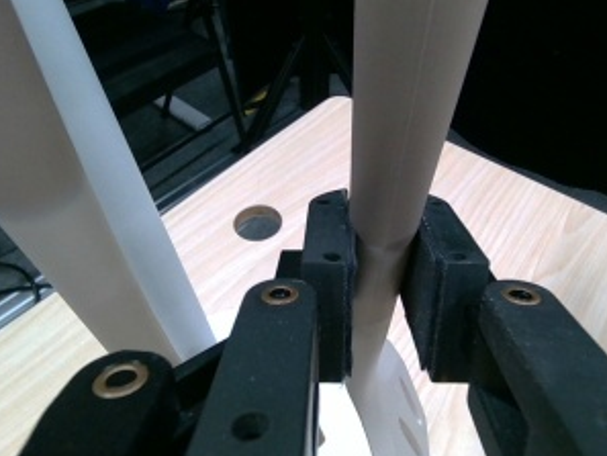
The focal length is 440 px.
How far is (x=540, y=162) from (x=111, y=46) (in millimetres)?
1220

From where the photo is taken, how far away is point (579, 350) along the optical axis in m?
0.06

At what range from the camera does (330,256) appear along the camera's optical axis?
3.41 inches

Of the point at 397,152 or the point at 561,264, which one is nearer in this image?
the point at 397,152

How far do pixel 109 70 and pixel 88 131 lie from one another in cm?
108.1

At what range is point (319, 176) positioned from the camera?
1.687 feet

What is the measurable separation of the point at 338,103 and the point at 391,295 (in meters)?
0.54

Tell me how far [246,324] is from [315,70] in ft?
5.06

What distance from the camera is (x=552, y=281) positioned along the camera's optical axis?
40.9cm

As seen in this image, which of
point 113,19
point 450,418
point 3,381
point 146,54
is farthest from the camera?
point 113,19

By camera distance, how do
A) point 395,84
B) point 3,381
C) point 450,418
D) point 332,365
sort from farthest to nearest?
point 3,381 > point 450,418 > point 332,365 > point 395,84

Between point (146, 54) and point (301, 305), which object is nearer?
point (301, 305)

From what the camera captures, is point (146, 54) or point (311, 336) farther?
point (146, 54)

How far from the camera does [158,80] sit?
3.555 feet

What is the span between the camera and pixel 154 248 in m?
0.14

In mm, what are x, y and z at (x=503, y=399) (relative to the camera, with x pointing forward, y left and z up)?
(72, -34, -29)

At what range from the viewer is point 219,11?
1313 millimetres

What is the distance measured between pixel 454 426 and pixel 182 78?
3.443ft

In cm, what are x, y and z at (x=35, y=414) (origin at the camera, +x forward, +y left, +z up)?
(34.7, 19.8, -13.9)

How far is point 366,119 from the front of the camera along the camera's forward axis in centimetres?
7.4

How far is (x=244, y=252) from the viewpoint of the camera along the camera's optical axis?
444 millimetres

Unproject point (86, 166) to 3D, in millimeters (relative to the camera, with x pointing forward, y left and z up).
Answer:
(113, 52, 15)

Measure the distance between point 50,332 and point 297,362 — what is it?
0.40 metres
